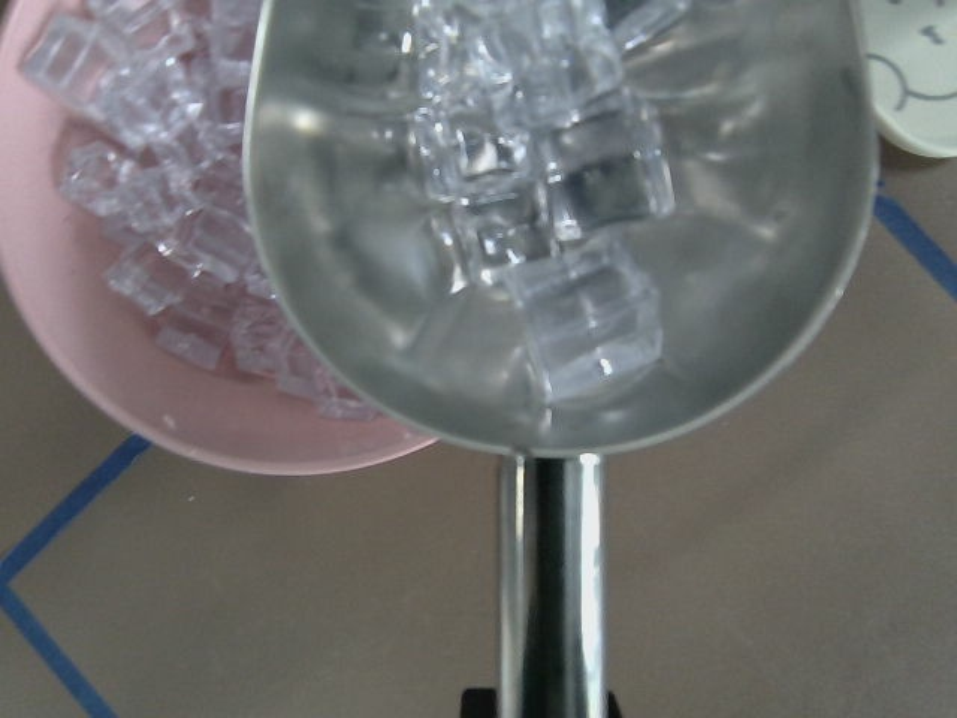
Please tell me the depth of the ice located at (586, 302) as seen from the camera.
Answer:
0.131 metres.
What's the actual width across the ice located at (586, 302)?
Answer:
0.025 metres.
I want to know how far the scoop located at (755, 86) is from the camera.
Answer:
0.126 metres.
